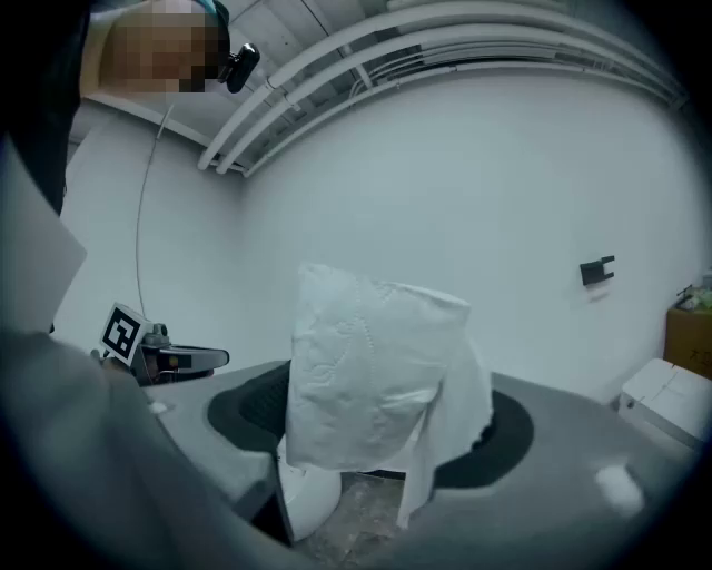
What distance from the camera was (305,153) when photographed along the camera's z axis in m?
1.093

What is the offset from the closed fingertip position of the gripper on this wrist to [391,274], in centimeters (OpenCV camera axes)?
(16.7, -8.7, 67.7)

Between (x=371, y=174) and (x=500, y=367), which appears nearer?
(x=500, y=367)

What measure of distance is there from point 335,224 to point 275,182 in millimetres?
800

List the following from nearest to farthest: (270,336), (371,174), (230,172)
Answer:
(371,174) → (270,336) → (230,172)

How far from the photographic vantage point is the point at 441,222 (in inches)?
27.50

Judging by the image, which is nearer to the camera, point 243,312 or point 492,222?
point 492,222

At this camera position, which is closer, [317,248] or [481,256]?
[481,256]

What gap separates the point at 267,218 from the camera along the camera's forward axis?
46.52 inches

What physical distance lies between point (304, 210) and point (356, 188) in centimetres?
37.8

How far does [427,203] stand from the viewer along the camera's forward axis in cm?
72.5

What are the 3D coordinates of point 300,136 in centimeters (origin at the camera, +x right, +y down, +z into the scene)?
(-48.9, -126.2, 114.8)

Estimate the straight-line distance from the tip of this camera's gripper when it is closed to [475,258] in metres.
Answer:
0.751

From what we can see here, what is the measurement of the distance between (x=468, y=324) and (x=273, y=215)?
4.646 feet

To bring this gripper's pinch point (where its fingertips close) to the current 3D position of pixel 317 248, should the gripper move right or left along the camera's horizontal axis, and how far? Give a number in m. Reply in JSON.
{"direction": "left", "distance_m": 0.225}

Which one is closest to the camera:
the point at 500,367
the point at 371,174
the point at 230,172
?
the point at 500,367

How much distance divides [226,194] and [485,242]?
2.022m

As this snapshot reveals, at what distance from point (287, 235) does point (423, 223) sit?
85.2 centimetres

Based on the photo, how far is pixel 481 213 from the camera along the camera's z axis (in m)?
0.624

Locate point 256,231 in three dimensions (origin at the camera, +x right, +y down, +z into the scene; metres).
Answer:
(-0.829, -0.417, 1.230)

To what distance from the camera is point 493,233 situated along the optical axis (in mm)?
601

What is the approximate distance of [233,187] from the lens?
132.5 cm

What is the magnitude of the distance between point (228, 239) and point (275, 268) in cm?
63.0

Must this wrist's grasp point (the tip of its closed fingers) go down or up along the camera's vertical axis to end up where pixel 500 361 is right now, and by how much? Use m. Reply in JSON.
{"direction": "down", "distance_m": 0.291}

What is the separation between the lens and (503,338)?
56.2cm

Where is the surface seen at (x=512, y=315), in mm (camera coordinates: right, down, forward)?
(656, 144, 554)

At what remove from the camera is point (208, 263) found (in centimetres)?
103.7
